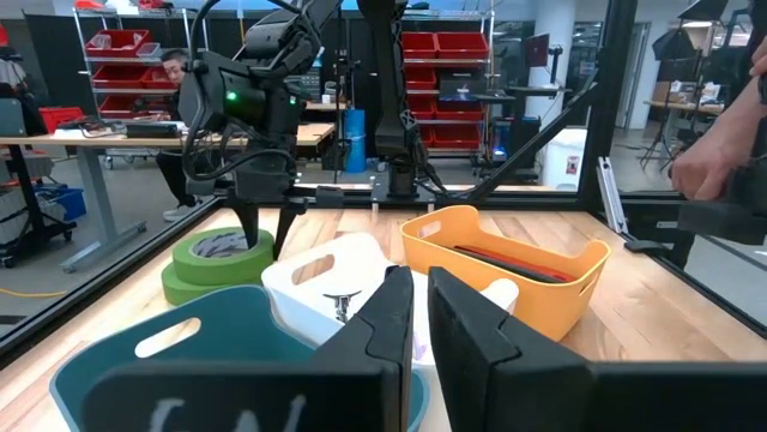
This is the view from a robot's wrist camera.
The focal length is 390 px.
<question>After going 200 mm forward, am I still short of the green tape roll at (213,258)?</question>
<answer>yes</answer>
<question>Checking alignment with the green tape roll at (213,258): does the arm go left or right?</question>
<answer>left</answer>
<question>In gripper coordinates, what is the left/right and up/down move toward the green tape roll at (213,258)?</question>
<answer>left 211 mm, down 139 mm</answer>
